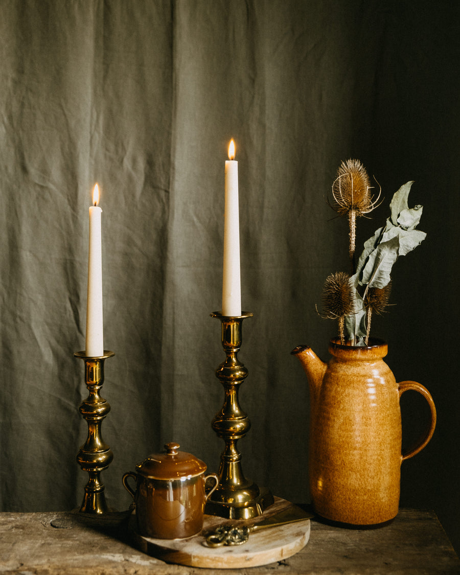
Question: how long is the thing, the amber glazed ceramic pitcher
[cm]
Answer: 20.9 centimetres

Question: The sugar bowl lid — how long is it? [cm]
Answer: 7.6 centimetres

Question: depth of the sugar bowl lid
[cm]
Answer: 96.3 centimetres

